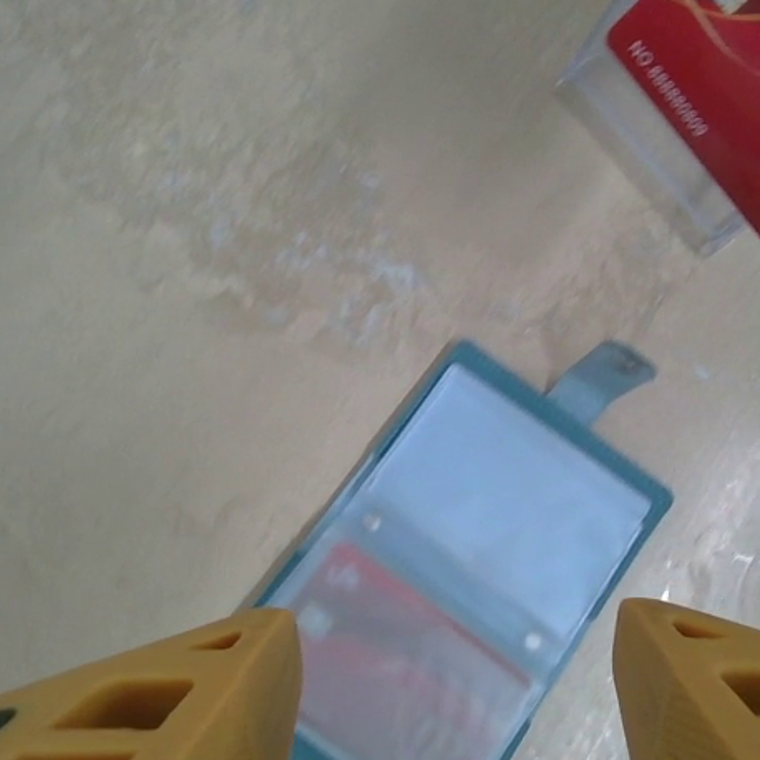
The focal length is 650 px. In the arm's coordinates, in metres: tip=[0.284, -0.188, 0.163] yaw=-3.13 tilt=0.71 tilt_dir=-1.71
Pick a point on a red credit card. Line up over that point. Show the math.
Red credit card: pixel (407, 696)
Going straight down, the gripper lands at: (397, 587)
Gap right in the image ≈ 0.005 m
Gap up in the image ≈ -0.037 m
Image right, in the arm's axes = (cos(yaw), sin(yaw)) = (cos(-3.13), sin(-3.13)) = (-1.000, -0.012)
Image up, in the arm's axes = (-sin(yaw), cos(yaw)) = (0.012, -1.000)
Move = gap right × image right + gap up × image up = 0.005 × (-1.000, -0.012) + (-0.037) × (0.012, -1.000) = (-0.005, 0.037) m
New position = tip + move = (0.284, -0.188) + (-0.005, 0.037) = (0.279, -0.151) m
Length of the move = √((-0.005)² + 0.037²) = 0.037 m
Lined up before the move (within 0.02 m)? 0.037 ≥ 0.02, so no
